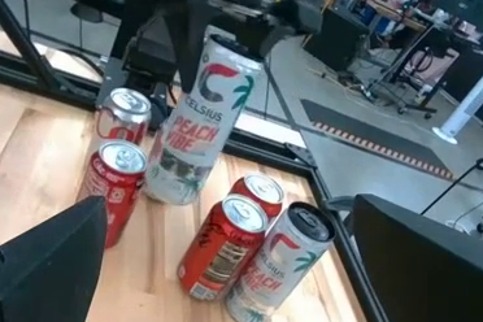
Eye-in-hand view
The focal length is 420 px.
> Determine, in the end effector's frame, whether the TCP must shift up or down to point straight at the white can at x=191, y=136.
down
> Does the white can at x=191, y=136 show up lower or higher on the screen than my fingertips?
higher
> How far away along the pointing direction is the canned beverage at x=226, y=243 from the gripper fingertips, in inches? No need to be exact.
11 inches
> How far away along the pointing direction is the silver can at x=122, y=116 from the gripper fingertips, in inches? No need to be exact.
16 inches
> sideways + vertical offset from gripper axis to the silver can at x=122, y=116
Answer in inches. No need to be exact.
4 inches left, 4 inches down
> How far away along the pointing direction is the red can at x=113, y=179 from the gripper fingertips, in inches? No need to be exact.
11 inches
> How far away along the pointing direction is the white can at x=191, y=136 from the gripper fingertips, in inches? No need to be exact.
10 inches
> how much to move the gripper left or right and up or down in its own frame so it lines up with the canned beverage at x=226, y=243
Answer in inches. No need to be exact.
1 inch right, 8 inches down
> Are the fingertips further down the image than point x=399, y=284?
no
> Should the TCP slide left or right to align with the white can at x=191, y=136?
left
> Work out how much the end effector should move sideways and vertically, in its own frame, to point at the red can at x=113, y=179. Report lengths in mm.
94 millimetres left, 134 millimetres down
